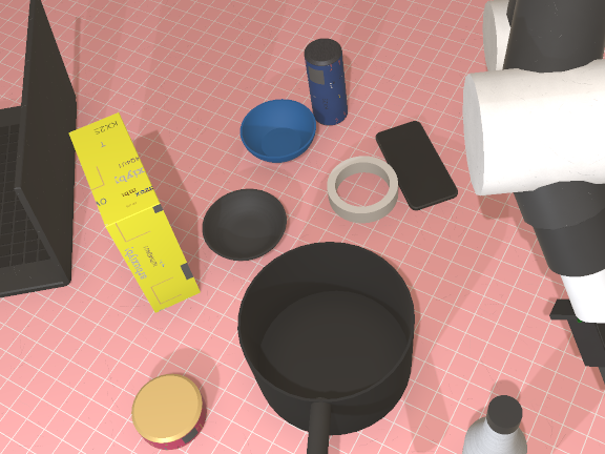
Distance (the surface at <119, 173>, the bowl at <278, 130>) ... 34 centimeters.
Distance (the bottle at <495, 440>, the surface at <318, 250>) ... 33 centimeters.
Distance (the surface at <116, 211>, the surface at <68, 330>) ... 25 centimeters.
Distance (the surface at <266, 211>, the surface at <314, 354>) ... 23 centimeters.
the bowl at <278, 130> distance to camera ... 120 centimeters.
